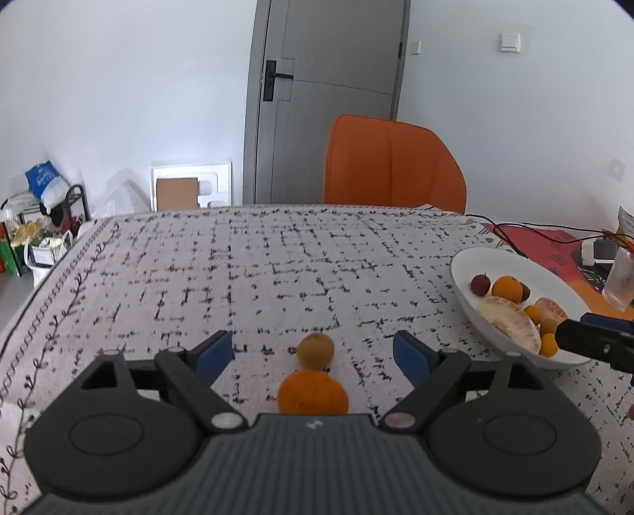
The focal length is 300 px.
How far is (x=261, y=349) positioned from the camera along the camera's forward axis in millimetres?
215

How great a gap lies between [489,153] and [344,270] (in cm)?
103.3

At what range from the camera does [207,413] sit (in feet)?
0.199

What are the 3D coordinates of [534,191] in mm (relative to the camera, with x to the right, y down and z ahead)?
(757, -252, 782)

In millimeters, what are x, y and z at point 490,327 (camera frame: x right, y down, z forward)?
(145, 52, 208)

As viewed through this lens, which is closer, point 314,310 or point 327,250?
point 314,310

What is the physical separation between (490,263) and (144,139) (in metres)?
1.660

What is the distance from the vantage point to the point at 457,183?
30.72 inches

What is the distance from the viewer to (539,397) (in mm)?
56

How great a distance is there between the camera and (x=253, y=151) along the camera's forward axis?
1.512m

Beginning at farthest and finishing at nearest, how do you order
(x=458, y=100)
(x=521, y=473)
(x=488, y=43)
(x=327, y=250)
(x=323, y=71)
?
(x=323, y=71) → (x=458, y=100) → (x=488, y=43) → (x=327, y=250) → (x=521, y=473)

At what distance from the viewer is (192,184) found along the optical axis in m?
1.472

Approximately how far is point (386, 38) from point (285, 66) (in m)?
0.634

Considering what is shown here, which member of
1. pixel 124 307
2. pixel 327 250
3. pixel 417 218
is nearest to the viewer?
pixel 124 307

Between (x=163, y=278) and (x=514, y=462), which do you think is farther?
(x=163, y=278)

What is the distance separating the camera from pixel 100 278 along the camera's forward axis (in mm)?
260

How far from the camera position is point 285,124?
4.853 ft

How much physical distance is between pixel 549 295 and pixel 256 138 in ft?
5.003

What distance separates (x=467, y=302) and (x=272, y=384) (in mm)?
175

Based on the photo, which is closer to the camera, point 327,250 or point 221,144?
point 327,250

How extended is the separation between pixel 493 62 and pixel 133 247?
1331mm

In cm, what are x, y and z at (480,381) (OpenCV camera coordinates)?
(5.5, 3.8, 8.0)

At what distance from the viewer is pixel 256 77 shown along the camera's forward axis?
4.255 feet
